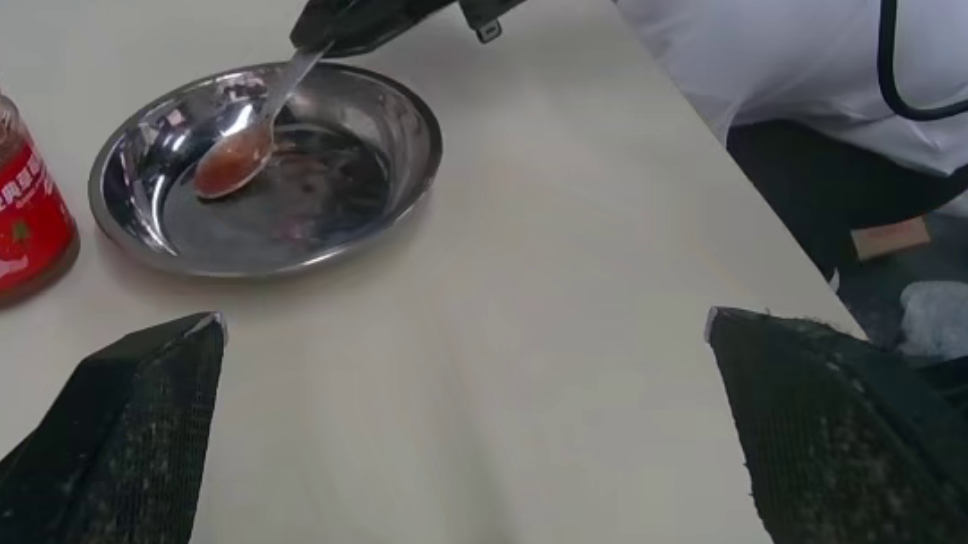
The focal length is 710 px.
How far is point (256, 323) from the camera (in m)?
0.251
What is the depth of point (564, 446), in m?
0.210
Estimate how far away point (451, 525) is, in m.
0.194
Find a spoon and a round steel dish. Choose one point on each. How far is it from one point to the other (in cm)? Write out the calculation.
Spoon: at (237, 158), depth ≈ 30.4 cm
Round steel dish: at (356, 160), depth ≈ 30.4 cm
Difference in the image plane ≈ 5.1 cm
Depth difference = 30.4 - 30.4 = 0.0 cm
Straight-line distance = √(difference in the image plane² + depth difference²) = √(5.1² + 0.0²) = 5.1 cm
